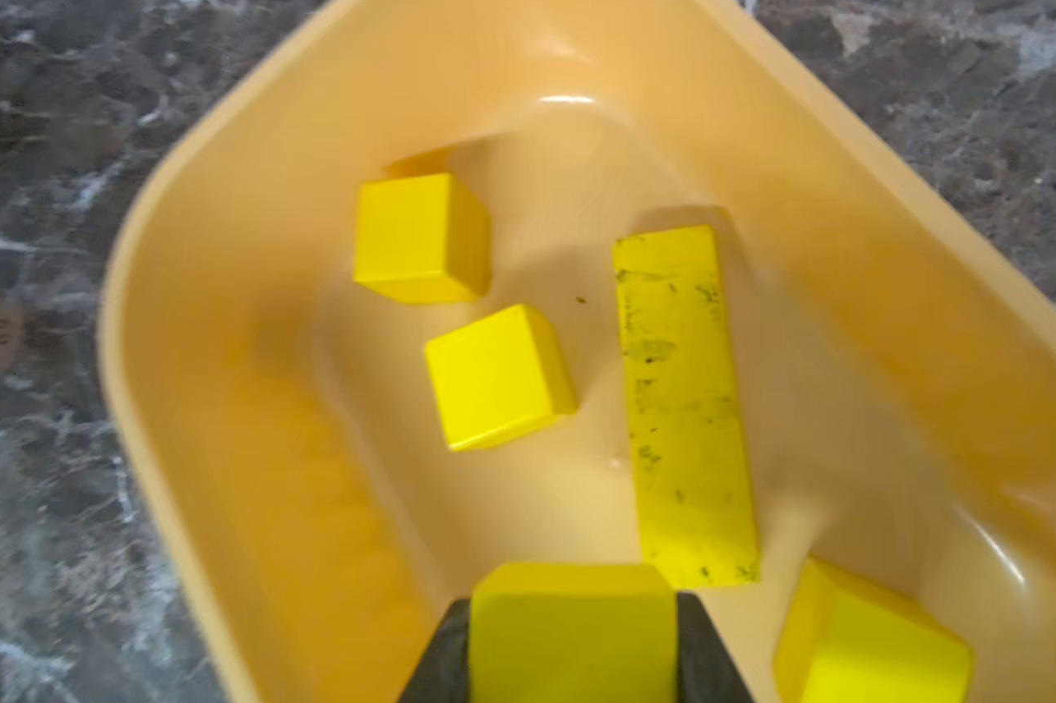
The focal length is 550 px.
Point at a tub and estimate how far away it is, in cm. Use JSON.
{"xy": [265, 489], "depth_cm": 14.1}
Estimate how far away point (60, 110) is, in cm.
24.6
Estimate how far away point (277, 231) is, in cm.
16.8
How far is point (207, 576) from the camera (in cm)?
11.6
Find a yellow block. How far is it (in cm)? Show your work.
Location: (574, 685)
Edges: (471, 686), (675, 686)
Size in the image = 675 − 471 = 204 px
Real size ≈ 2.8 cm
Distance from the camera = focal length × real size ÷ size in the image = 550 × 2.8 ÷ 204 = 7.5 cm
